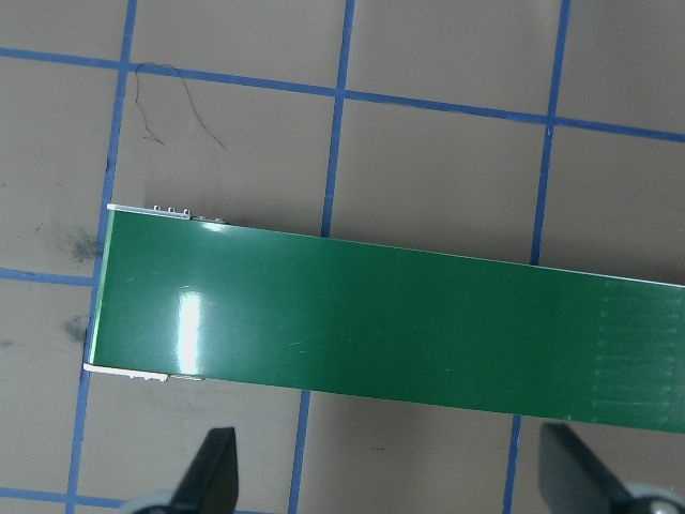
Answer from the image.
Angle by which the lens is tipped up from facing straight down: 2 degrees
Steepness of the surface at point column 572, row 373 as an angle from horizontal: 0 degrees
